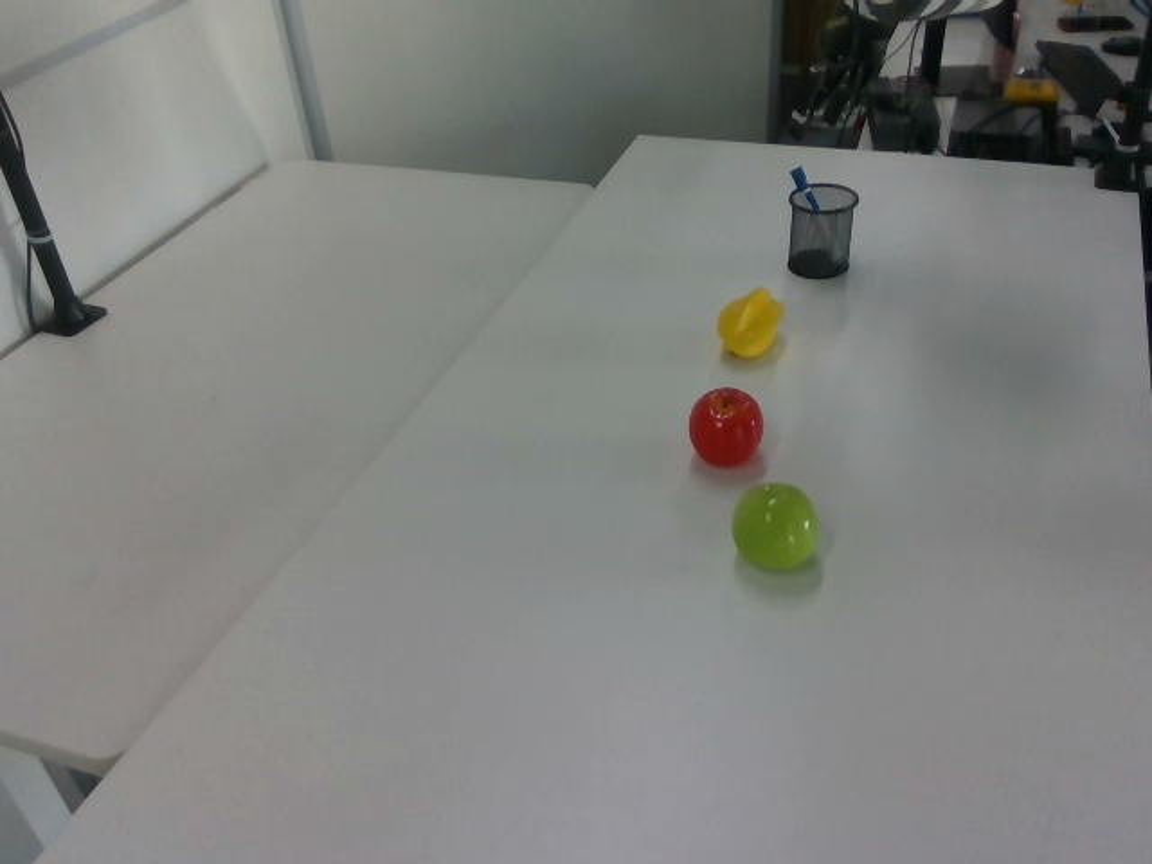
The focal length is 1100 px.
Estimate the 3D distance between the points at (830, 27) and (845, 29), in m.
0.025
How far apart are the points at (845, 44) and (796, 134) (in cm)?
12.7
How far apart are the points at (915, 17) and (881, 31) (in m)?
0.153
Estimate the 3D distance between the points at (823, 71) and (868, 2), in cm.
17.9
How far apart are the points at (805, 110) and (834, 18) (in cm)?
10.6
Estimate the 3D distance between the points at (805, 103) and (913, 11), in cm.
22.7
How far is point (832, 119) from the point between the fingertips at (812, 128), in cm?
3.4
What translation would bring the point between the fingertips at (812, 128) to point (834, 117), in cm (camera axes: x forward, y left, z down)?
1.0, -3.0, -1.6
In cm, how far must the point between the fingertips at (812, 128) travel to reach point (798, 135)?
4.1
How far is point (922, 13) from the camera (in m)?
1.101
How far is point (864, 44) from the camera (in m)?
1.261
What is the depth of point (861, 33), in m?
1.252
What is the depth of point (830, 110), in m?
1.404
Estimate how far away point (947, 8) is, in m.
1.111
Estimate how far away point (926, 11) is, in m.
1.100
